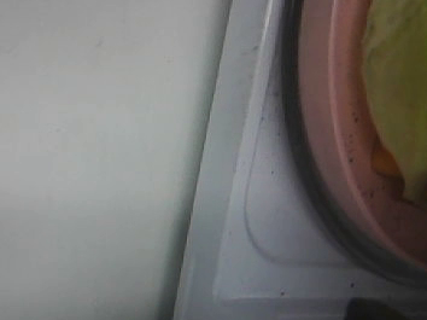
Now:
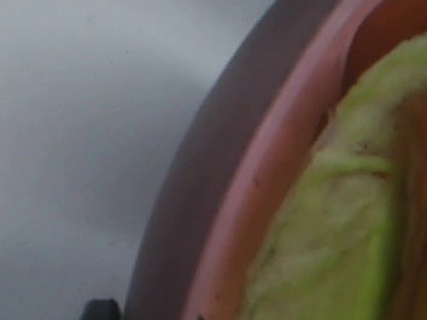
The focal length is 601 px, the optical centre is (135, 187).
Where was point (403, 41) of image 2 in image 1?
out of view
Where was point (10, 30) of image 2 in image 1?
out of view
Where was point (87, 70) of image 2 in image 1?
out of view
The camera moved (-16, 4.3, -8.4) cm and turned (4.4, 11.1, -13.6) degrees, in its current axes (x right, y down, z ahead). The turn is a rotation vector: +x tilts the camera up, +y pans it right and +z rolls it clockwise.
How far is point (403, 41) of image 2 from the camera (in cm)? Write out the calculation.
Match in image 1: out of view, so can't triangulate
Depth ≈ 11.2 cm
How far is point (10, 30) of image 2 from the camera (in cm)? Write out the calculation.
Match in image 1: out of view, so can't triangulate
Depth ≈ 25.6 cm
